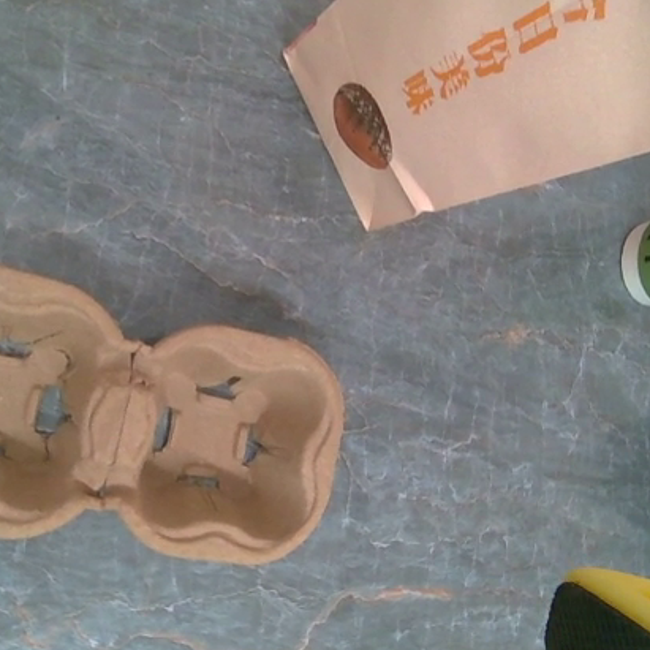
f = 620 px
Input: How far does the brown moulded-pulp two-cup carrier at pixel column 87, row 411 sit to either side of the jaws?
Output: Left by 0.066 m
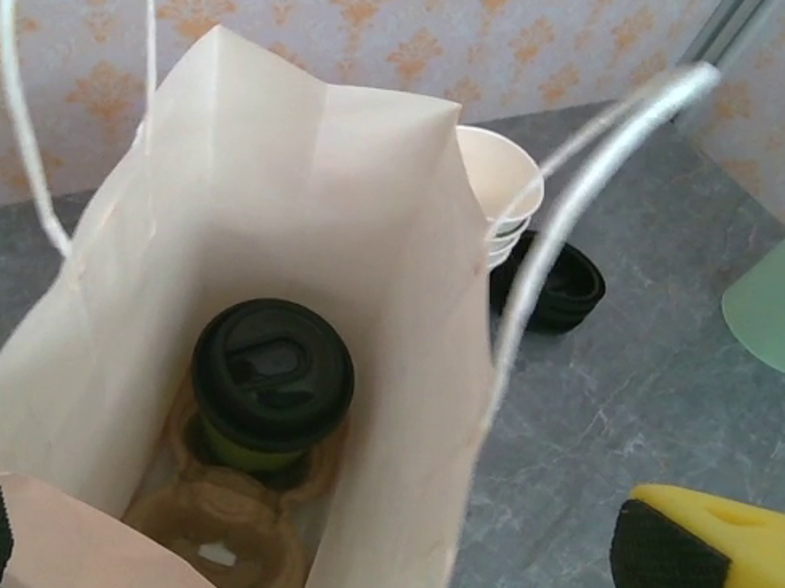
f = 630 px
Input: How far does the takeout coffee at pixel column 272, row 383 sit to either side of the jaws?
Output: Left by 0.019 m
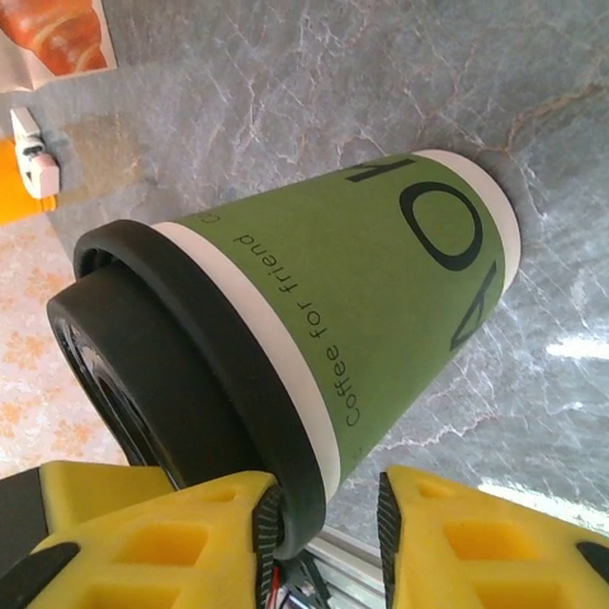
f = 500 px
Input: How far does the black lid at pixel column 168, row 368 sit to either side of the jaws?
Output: Left by 0.028 m
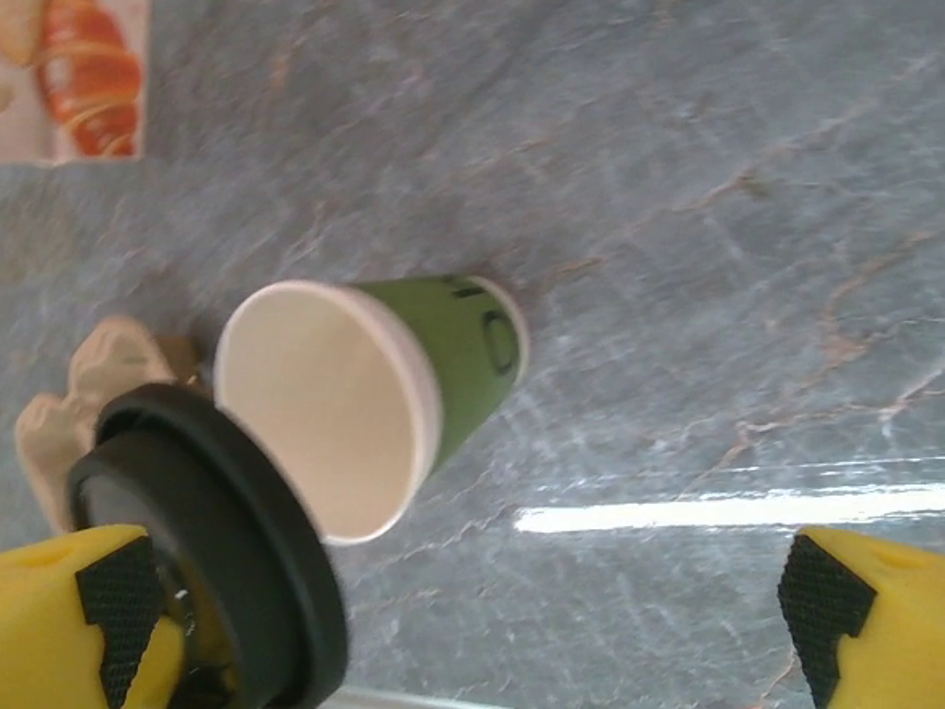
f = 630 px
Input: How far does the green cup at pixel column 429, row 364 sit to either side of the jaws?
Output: Left by 0.012 m
